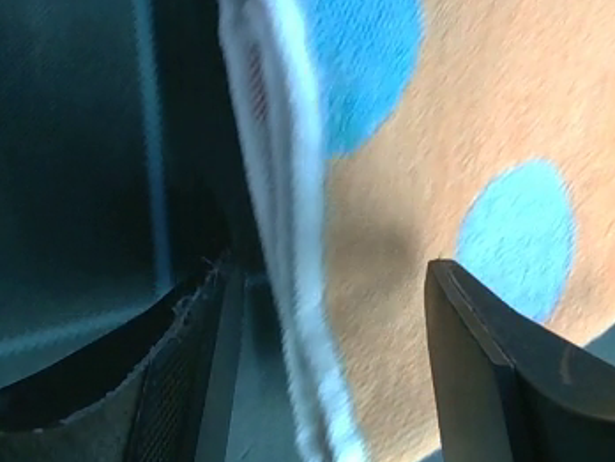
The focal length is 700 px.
Which of these is closer to the viewer: the spot at pixel column 492, row 416 or the spot at pixel column 122, row 46?
spot at pixel column 492, row 416

Between the spot at pixel column 52, row 390 and the spot at pixel column 341, row 349, which is nearer the lens?
spot at pixel column 52, row 390

Which one is less deep in the scene, the spot at pixel column 451, row 257 or the spot at pixel column 161, row 18?
spot at pixel column 161, row 18

Depth estimate for the spot at pixel column 612, row 68, please. In centimeters, please.
16.2

how far is the spot at pixel column 492, row 416 from the spot at pixel column 161, row 18 in real life
In centimeters, please.
8.9

